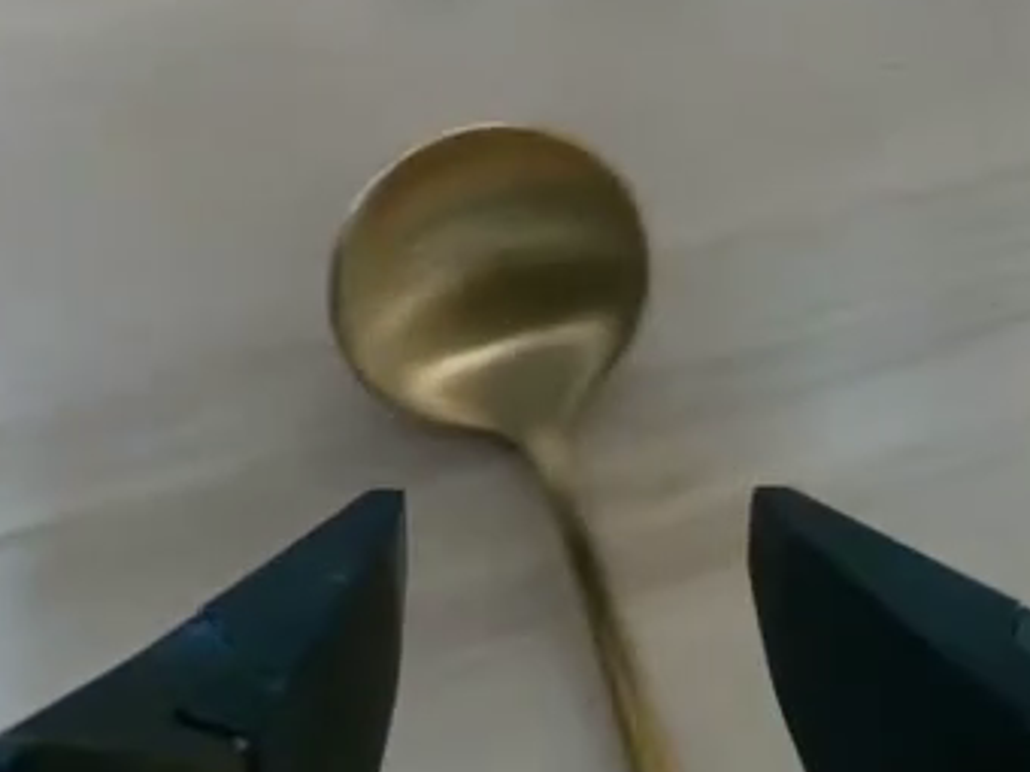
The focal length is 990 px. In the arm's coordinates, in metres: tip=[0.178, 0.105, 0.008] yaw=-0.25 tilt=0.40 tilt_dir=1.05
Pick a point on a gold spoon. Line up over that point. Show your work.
Gold spoon: at (498, 295)
Going straight down, the gripper lands at: (558, 517)
Offset right in the image ≈ -0.009 m
Offset up in the image ≈ 0.028 m
Image right, in the arm's axes = (cos(yaw), sin(yaw)) = (cos(-0.25), sin(-0.25)) = (0.969, -0.247)
Image up, in the arm's axes = (-sin(yaw), cos(yaw)) = (0.247, 0.969)
Move = offset right × image right + offset up × image up = -0.009 × (0.969, -0.247) + 0.028 × (0.247, 0.969) = (-0.002, 0.029) m
Target = tip + move = (0.178, 0.105) + (-0.002, 0.029) = (0.176, 0.134) m
Length of the move = √((-0.002)² + 0.029²) = 0.029 m
Lined up before the move (within 0.02 m)? 0.029 ≥ 0.02, so no
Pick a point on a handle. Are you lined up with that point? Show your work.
Handle: at (619, 676)
Going straight down, the gripper lands at: (558, 517)
Offset right in the image ≈ 0.008 m
Offset up in the image ≈ -0.021 m
Image right, in the arm's axes = (cos(yaw), sin(yaw)) = (cos(-0.25), sin(-0.25)) = (0.969, -0.247)
Image up, in the arm's axes = (-sin(yaw), cos(yaw)) = (0.247, 0.969)
Move = offset right × image right + offset up × image up = 0.008 × (0.969, -0.247) + (-0.021) × (0.247, 0.969) = (0.003, -0.022) m
Target = tip + move = (0.178, 0.105) + (0.003, -0.022) = (0.181, 0.083) m
Length of the move = √(0.003² + (-0.022)²) = 0.022 m
Lined up (within 0.02 m)? 0.022 ≥ 0.02, so no
